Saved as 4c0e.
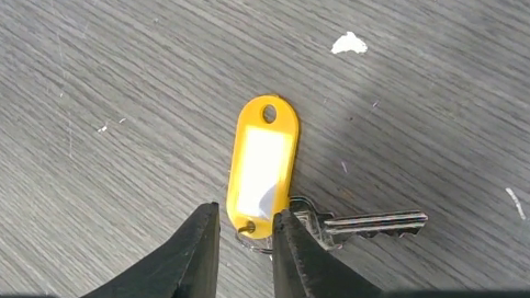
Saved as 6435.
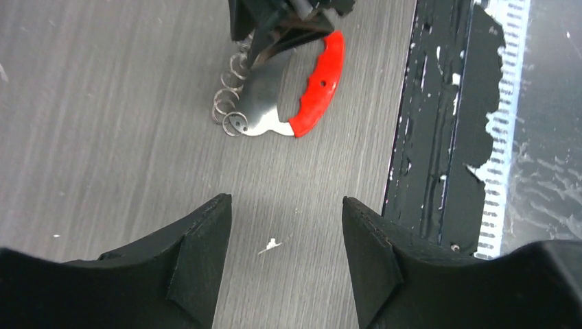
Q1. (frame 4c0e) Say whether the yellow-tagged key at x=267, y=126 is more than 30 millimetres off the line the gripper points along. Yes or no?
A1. no

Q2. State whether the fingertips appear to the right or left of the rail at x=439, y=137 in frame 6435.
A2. left

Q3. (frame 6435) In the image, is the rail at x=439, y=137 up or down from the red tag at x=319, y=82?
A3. down

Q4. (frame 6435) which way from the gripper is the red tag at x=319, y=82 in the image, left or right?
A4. right

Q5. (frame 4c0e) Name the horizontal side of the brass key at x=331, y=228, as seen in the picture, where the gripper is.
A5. left

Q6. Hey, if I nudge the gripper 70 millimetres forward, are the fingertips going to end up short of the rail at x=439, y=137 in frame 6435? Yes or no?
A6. yes

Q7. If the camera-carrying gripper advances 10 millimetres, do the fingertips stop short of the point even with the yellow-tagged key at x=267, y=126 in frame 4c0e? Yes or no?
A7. yes

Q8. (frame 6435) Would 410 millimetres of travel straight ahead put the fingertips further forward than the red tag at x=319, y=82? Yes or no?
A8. yes

